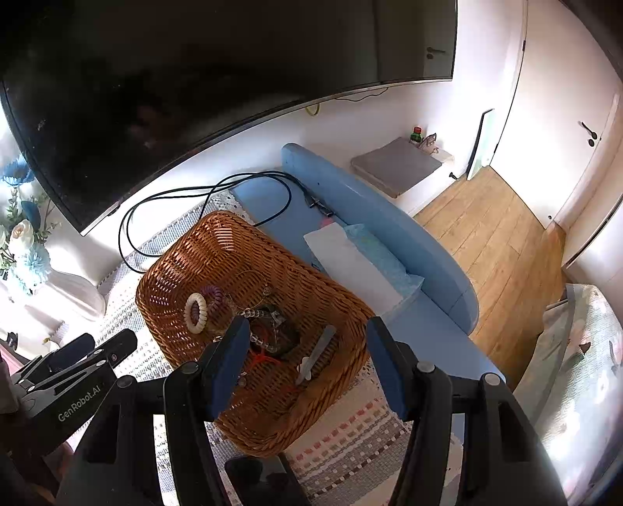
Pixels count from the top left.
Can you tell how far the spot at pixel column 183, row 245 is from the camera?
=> approximately 31.8 centimeters
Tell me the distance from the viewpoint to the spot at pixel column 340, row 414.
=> approximately 24.4 centimeters
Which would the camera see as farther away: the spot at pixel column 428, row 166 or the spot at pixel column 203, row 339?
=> the spot at pixel column 428, row 166
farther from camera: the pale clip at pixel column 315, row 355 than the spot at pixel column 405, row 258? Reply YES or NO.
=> NO
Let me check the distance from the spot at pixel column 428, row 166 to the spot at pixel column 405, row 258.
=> approximately 56.5 centimeters
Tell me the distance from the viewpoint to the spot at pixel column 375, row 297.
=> approximately 26.7 centimeters
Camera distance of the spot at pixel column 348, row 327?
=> approximately 25.9 centimeters
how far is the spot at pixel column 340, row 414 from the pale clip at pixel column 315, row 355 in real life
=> approximately 8.2 centimeters
